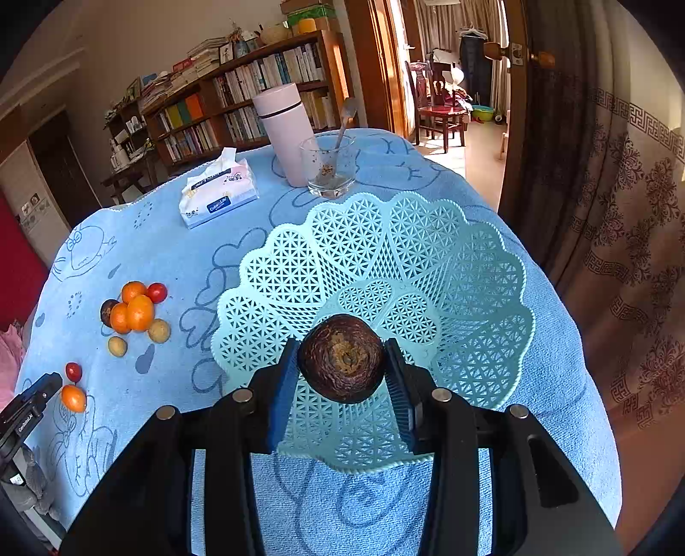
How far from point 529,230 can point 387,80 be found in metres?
1.00

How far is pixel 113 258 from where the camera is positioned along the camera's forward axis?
37.8 cm

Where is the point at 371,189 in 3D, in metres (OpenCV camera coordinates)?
(0.043, -0.123, 0.339)

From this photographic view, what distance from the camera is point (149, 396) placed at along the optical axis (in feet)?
0.63

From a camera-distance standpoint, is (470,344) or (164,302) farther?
(164,302)

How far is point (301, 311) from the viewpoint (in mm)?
225

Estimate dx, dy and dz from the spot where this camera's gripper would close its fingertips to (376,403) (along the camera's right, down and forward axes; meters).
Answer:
(0.022, 0.040, 0.023)

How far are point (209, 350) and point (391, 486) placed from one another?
7.52 inches

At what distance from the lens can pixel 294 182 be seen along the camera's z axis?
382mm

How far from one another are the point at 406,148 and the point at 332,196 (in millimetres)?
188

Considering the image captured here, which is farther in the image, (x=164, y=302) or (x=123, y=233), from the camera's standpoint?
(x=123, y=233)

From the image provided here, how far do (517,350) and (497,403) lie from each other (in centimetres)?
3.4

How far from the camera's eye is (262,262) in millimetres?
218

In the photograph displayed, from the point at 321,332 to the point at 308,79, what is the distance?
1.33m

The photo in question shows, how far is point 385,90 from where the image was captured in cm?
106.2

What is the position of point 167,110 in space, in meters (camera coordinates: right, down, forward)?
(-1.310, -1.291, 1.368)

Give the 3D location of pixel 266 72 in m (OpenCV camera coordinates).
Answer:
(-0.375, -1.078, 1.011)

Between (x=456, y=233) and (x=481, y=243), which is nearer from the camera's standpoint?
(x=481, y=243)

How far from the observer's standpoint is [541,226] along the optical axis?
0.78 m

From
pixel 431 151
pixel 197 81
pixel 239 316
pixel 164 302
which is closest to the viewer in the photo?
pixel 239 316

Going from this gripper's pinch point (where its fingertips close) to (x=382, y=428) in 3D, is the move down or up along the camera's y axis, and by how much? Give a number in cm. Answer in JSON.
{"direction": "down", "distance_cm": 4.7}

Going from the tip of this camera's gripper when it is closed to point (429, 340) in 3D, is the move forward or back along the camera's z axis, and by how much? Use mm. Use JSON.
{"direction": "forward", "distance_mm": 57}

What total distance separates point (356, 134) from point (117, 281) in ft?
1.67

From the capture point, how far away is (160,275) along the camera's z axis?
30.7cm

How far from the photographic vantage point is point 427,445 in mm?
63

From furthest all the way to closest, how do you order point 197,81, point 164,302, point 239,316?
point 197,81, point 164,302, point 239,316

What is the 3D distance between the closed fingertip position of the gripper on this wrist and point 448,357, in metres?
0.09
